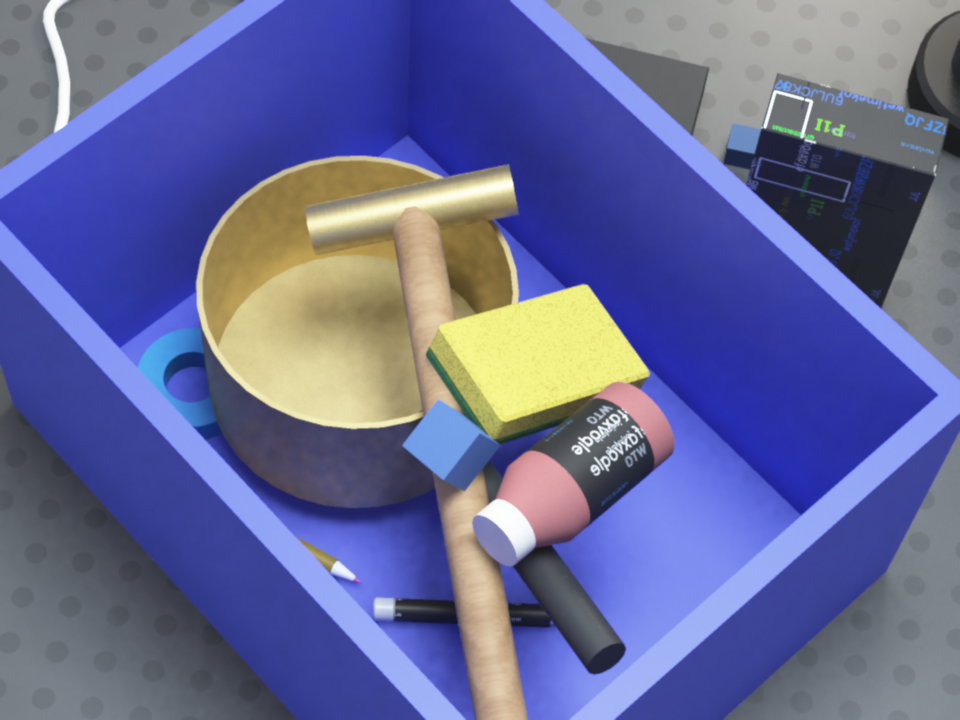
**Question:** camera to the spot at (870,567) longer than camera to the spot at (228,3)? (Y/N)
**Answer:** N.

**Question:** I want to know how far the block located at (741,146) is from the camera. (in cm) Roughly is fine. Tell me briefly.
**Answer:** Depth: 140 centimetres.

**Question:** what is distance of the hammer located at (426,313) to the camera
(in cm) Roughly is fine. Tell me briefly.
**Answer:** It's 120 centimetres away.

**Question:** What is the distance between the spot at (785,648) and the block located at (741,146), measured point to point? (in cm) Roughly is fine. Tell me briefly.
**Answer:** About 33 centimetres, straight-line.

